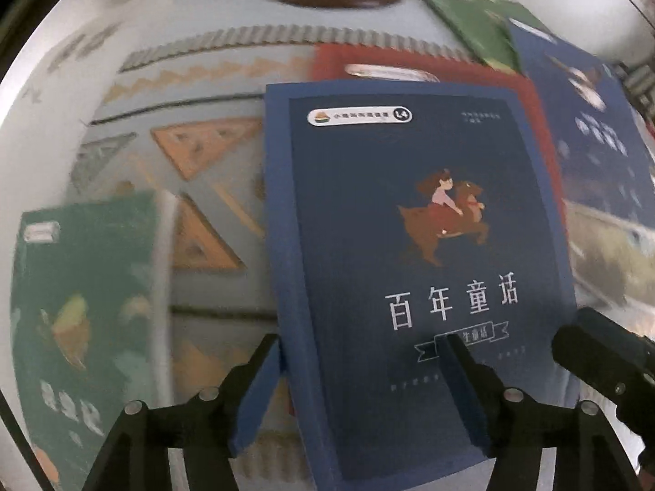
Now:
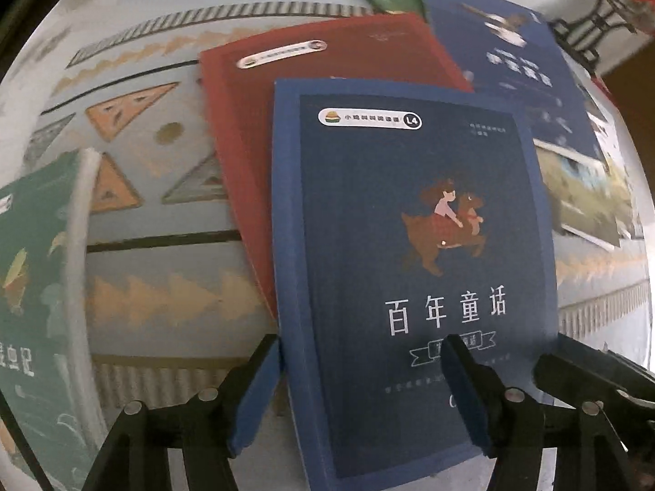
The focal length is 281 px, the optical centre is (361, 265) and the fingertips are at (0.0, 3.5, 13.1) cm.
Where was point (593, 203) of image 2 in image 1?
[647, 269]
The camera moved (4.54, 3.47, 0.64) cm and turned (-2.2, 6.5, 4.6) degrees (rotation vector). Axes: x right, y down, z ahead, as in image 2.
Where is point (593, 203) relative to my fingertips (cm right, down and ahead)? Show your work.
In image 1: (647, 269)
Lens distortion: too large to triangulate
Estimated depth ~ 19.2 cm
Right of the camera ~ 21.9 cm
Down from the camera ~ -5.9 cm
From the fingertips = (right, down, depth) - fingertips = (21.9, -5.9, 19.2) - (0.0, 3.5, 13.1) = (21.9, -9.4, 6.1) cm
Is that point where the fingertips would close? no
